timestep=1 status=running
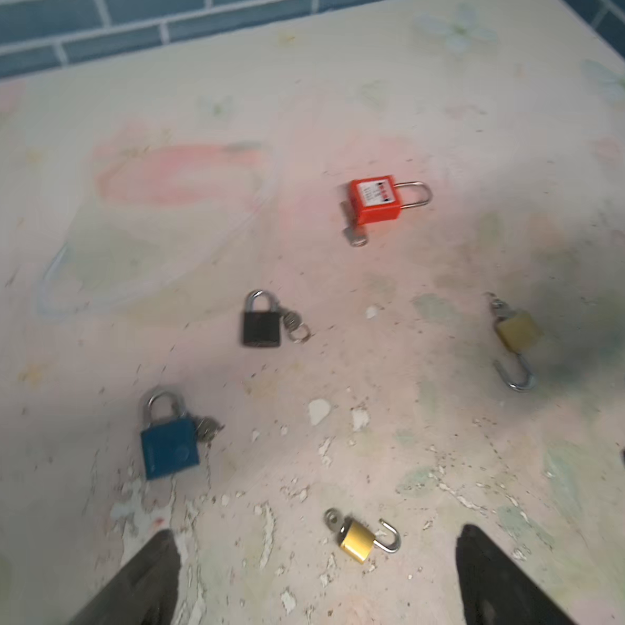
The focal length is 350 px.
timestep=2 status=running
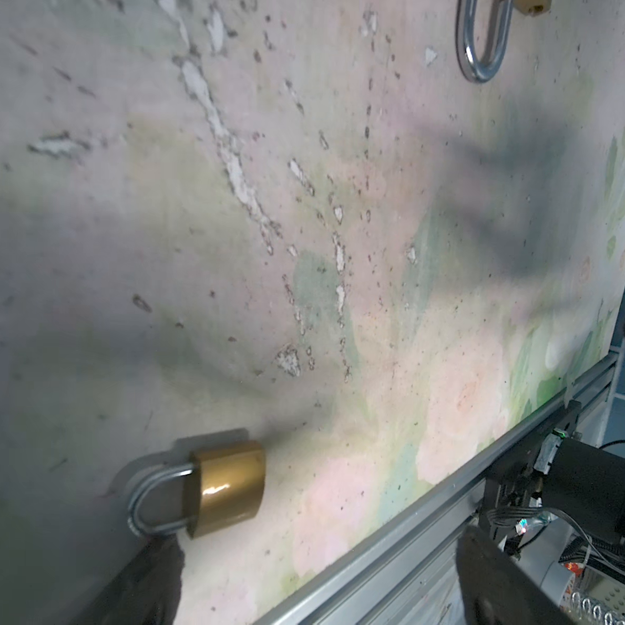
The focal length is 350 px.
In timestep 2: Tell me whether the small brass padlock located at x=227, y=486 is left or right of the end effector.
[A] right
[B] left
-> [B] left
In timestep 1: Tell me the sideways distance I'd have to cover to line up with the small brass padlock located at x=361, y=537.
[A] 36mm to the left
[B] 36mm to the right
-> [B] 36mm to the right
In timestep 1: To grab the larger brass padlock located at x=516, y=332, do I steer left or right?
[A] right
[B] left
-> [A] right
